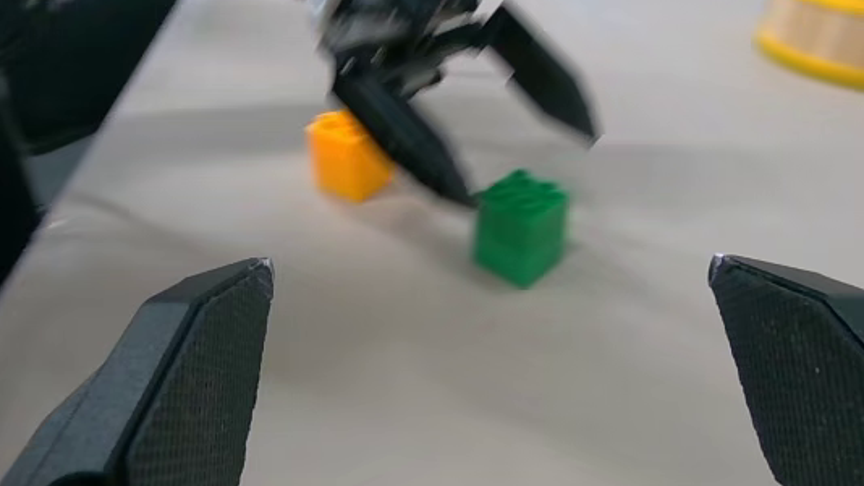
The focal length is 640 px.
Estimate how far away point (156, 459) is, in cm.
6.2
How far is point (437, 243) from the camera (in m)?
0.293
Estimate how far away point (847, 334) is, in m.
0.071
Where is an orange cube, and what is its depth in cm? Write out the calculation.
Position in the image: (351, 167)
Opposite edges: (312, 123), (371, 194)
Apparent size = √((371 − 312)² + (194 − 123)²) = 92 px
True size ≈ 4.5 cm
Distance = focal length × true size / apparent size = 640 × 4.5 / 92 = 31.3 cm
